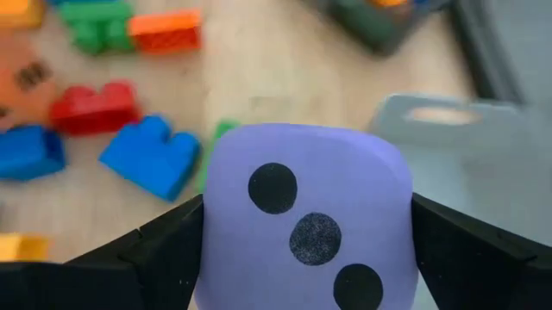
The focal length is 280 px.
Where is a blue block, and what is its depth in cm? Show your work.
Position in the image: (152, 158)
Endpoints: (118, 133), (189, 174)
Size in the image = √((189 - 118)² + (174 - 133)²) = 82 px
Real size ≈ 6.4 cm
Distance from the camera = focal length × real size / size in the image = 280 × 6.4 / 82 = 21.9 cm
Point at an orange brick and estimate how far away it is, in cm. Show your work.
Position in the image: (166, 34)
Endpoints: (131, 36), (199, 29)
Size in the image = √((199 - 131)² + (36 - 29)²) = 68 px
Real size ≈ 6.4 cm
Distance from the camera = focal length × real size / size in the image = 280 × 6.4 / 68 = 26.4 cm
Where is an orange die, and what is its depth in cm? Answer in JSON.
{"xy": [28, 89], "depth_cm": 21.0}
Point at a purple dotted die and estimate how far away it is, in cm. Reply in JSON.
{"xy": [309, 245], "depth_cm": 9.6}
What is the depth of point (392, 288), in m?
0.10
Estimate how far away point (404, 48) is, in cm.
32.1
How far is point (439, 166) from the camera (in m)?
0.28
